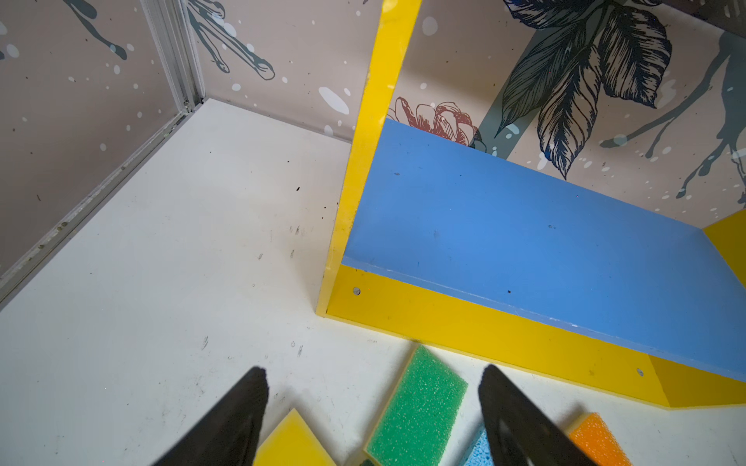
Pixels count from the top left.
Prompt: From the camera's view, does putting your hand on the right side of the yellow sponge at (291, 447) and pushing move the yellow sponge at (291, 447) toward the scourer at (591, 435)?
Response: no

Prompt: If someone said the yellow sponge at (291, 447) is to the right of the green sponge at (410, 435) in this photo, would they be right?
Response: no

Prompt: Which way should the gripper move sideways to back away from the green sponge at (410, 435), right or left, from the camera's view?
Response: left

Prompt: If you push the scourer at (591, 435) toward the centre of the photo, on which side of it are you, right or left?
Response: right

